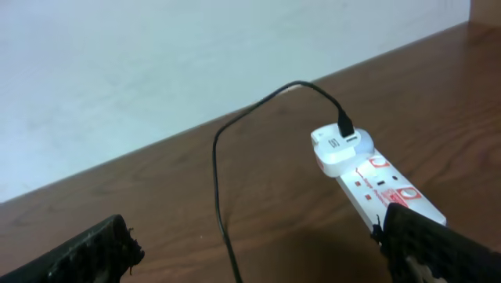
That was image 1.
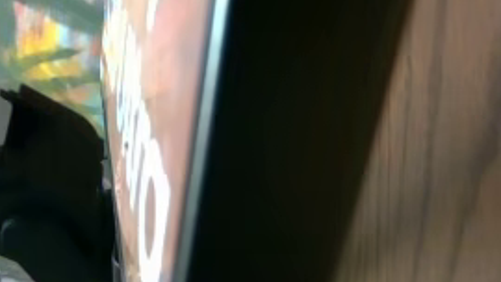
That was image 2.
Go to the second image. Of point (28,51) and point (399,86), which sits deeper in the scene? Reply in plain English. Of point (28,51) and point (399,86), the one with the larger depth is point (28,51).
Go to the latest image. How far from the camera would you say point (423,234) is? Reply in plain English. From the lens, point (423,234) is about 28.8 centimetres away.
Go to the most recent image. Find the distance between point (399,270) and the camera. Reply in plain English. Point (399,270) appears at a camera distance of 28.8 centimetres.
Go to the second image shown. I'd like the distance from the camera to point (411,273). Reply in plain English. Point (411,273) lies at roughly 28.3 centimetres from the camera.
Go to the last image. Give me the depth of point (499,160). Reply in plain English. Point (499,160) appears at a camera distance of 27.7 centimetres.
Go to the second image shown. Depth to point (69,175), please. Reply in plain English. Measured from the camera, point (69,175) is 30.3 centimetres away.
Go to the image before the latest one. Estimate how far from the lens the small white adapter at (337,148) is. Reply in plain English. The small white adapter at (337,148) has a depth from the camera of 30.9 centimetres.
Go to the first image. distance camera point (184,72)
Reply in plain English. Point (184,72) appears at a camera distance of 54.0 centimetres.
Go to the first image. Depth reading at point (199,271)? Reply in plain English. The depth at point (199,271) is 30.7 centimetres.
